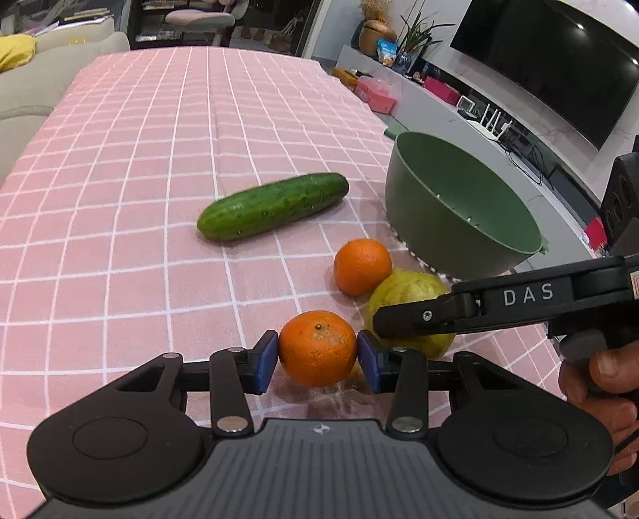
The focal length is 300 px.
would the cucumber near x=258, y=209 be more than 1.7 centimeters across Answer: yes
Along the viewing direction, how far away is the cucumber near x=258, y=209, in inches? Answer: 9.1 inches
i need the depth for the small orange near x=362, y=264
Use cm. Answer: 21.7 centimeters
